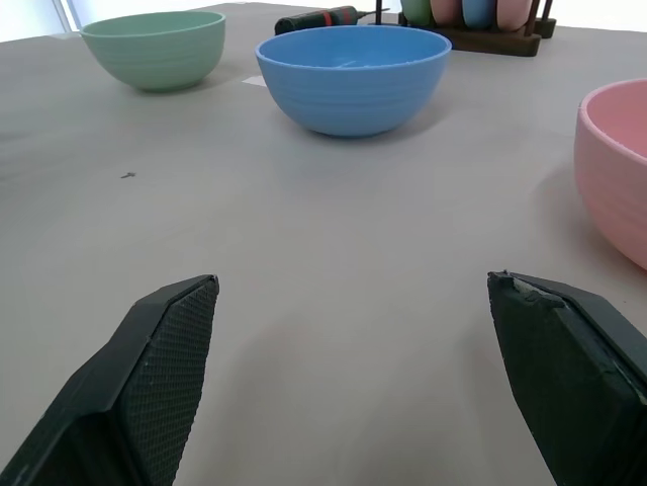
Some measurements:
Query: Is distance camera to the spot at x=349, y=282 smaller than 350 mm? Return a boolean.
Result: True
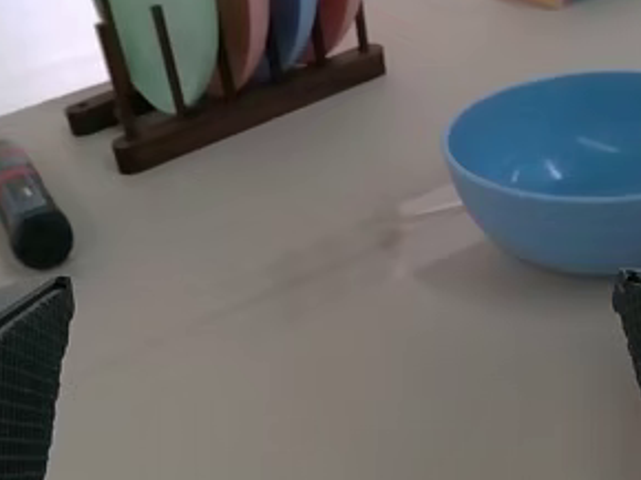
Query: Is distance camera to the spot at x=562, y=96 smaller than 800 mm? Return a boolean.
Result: True
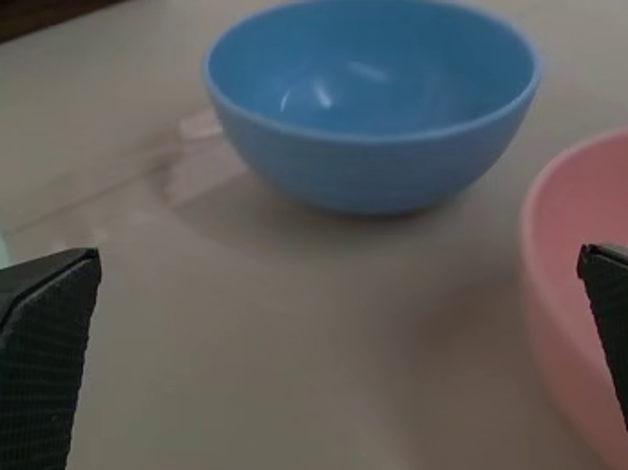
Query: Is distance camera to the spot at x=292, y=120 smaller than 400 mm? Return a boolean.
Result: True
